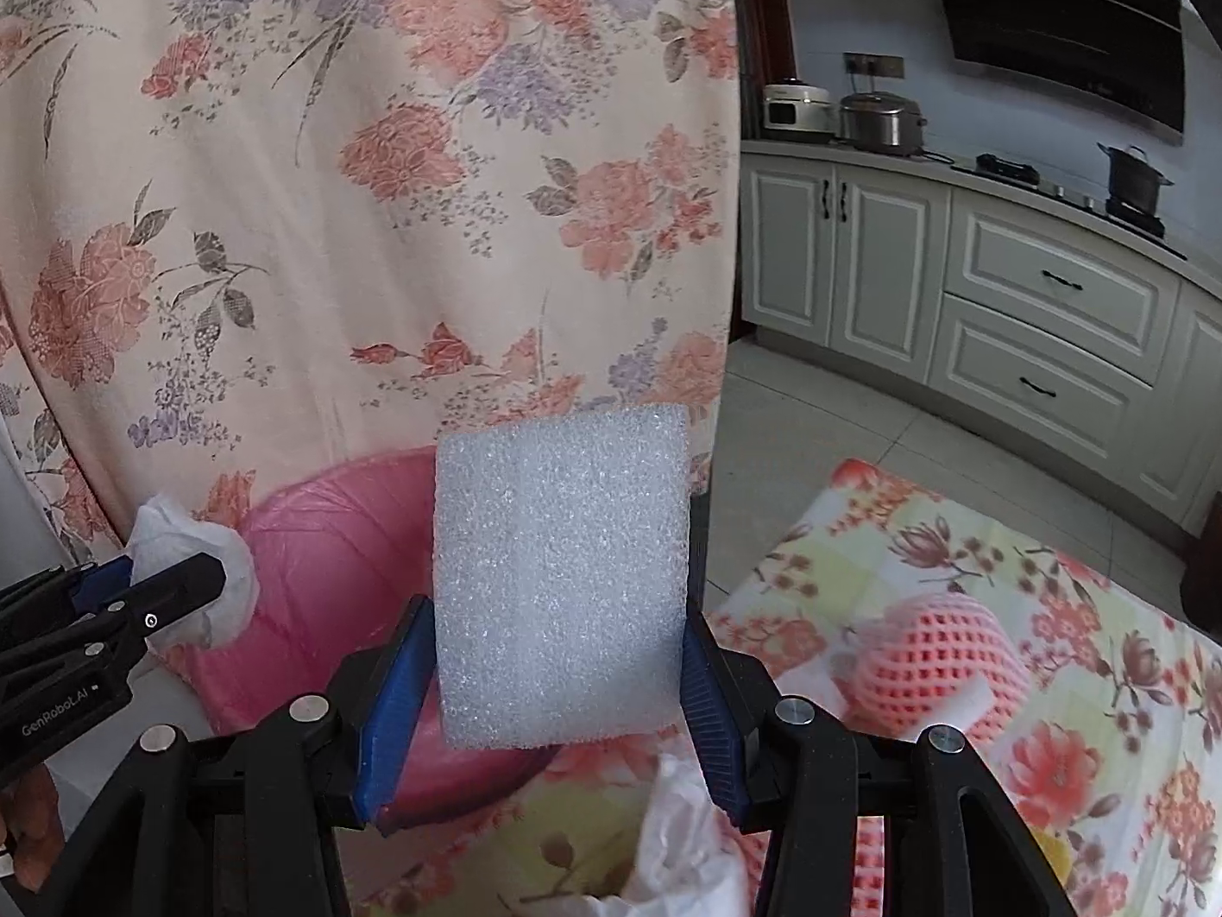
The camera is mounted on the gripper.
Tell me how wide the foam block @ (x=558, y=563) is. [cm] Format: JSON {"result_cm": 5.0}
